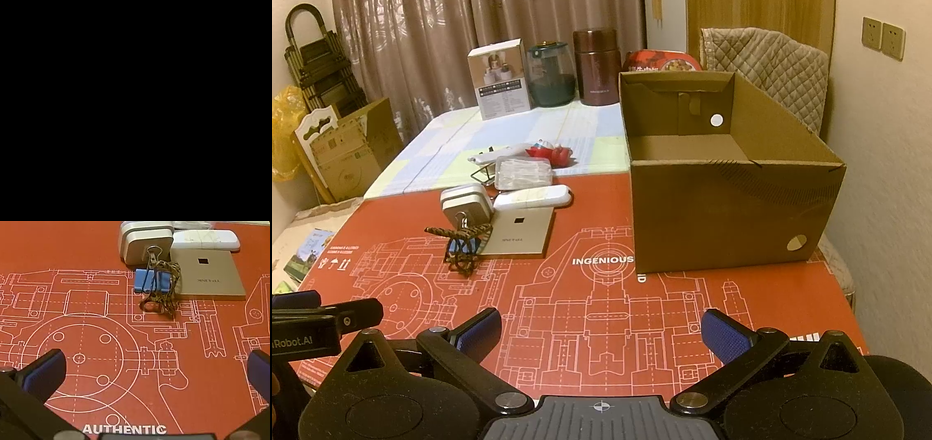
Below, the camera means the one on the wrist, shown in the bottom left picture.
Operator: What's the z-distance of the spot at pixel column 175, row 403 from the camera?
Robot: 26 centimeters
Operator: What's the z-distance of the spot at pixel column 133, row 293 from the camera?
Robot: 34 centimeters
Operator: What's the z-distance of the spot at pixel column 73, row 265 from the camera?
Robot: 37 centimeters
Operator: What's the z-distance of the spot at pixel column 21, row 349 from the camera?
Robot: 29 centimeters
